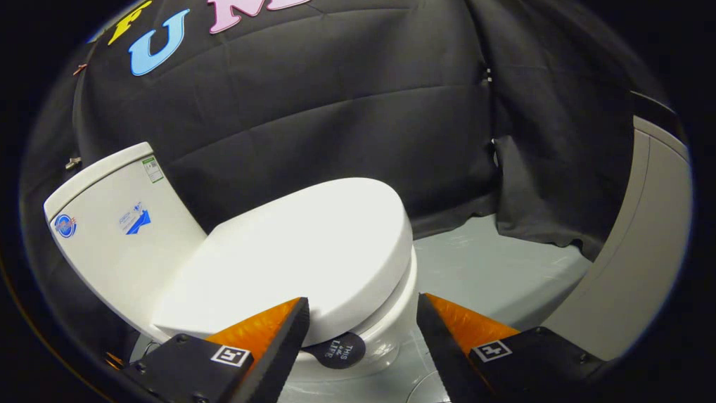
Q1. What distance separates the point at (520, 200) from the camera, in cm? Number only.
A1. 74.1

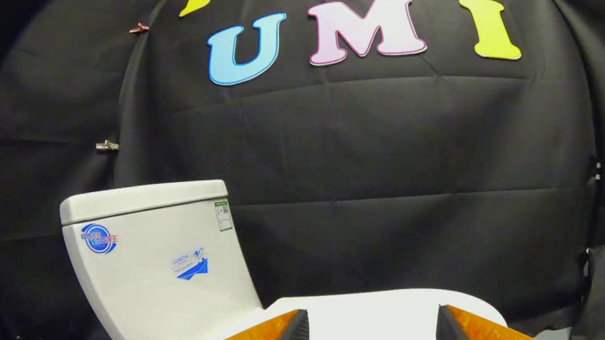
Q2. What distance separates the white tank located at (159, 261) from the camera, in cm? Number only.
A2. 38.2

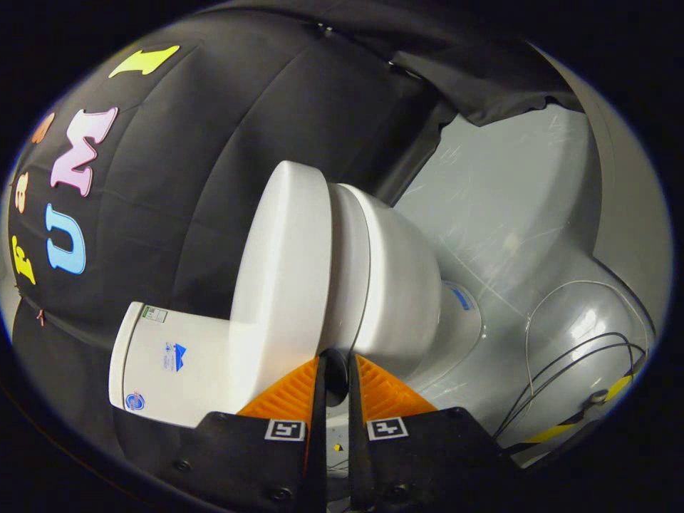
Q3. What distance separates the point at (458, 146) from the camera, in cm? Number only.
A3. 66.5

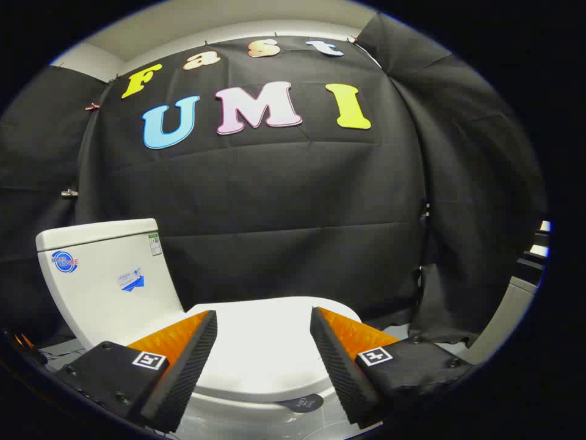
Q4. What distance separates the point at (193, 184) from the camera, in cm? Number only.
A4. 72.7

